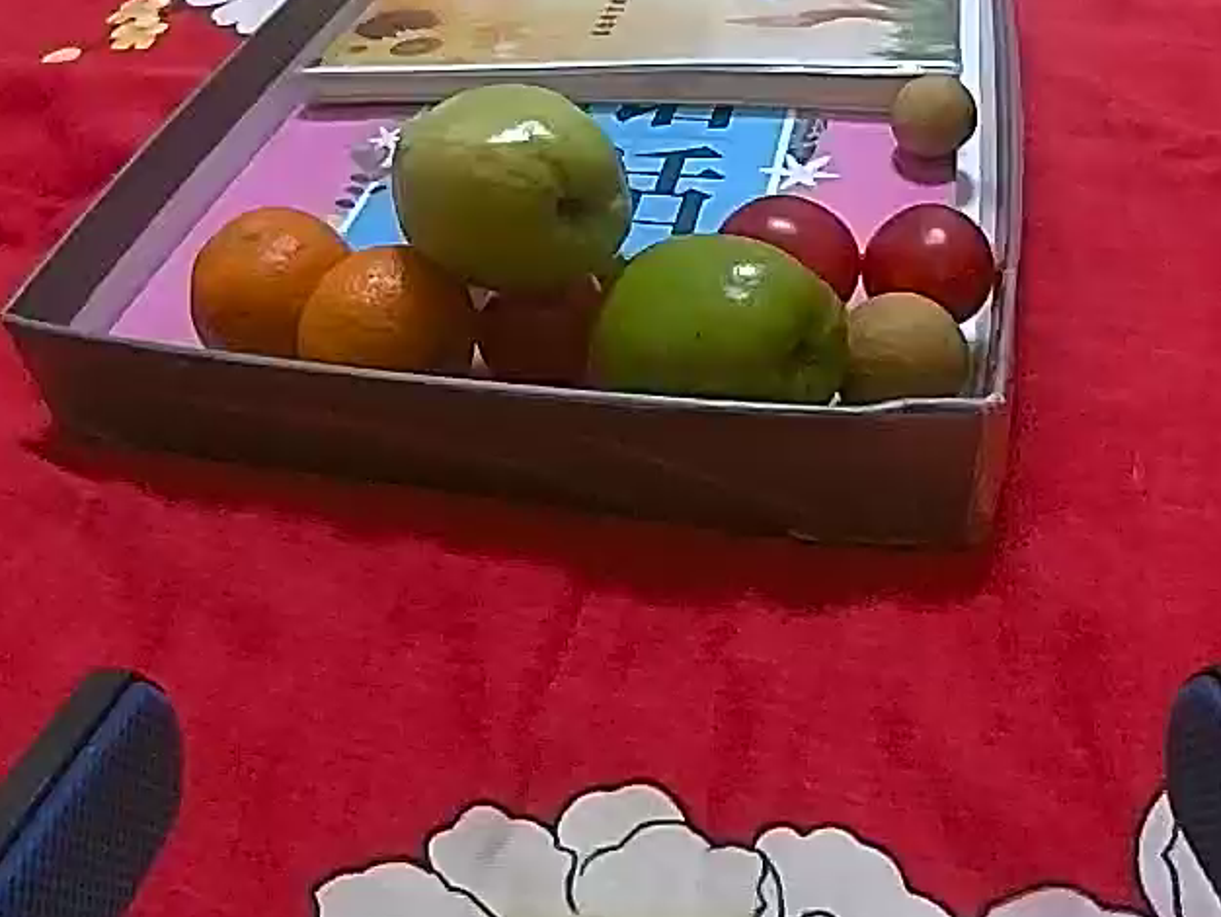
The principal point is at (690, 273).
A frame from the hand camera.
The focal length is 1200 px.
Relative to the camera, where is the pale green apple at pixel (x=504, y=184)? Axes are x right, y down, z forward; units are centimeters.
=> (-3.3, -2.7, 21.9)
